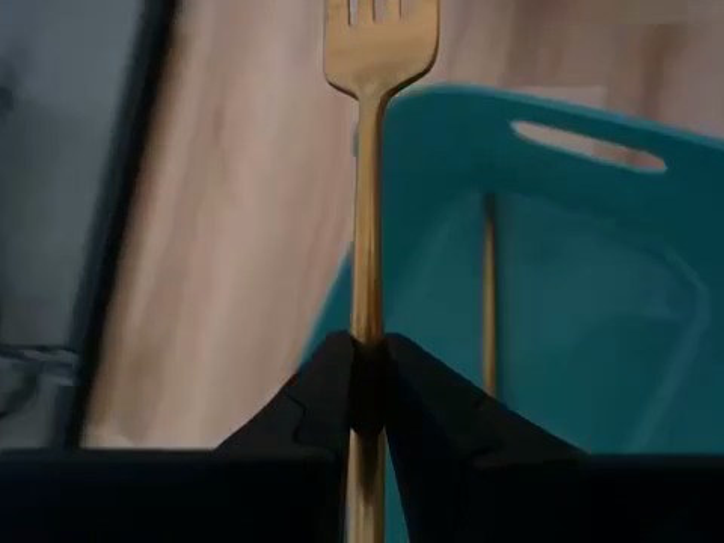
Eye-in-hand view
I'd like the distance from the camera to pixel <299, 183>.
=> 28.5 centimeters
I'd like the distance from the camera to the teal bin at <598, 303>.
=> 20.5 centimeters
I'd like the distance from the camera to the gold fork at <367, 181>.
=> 9.9 centimeters
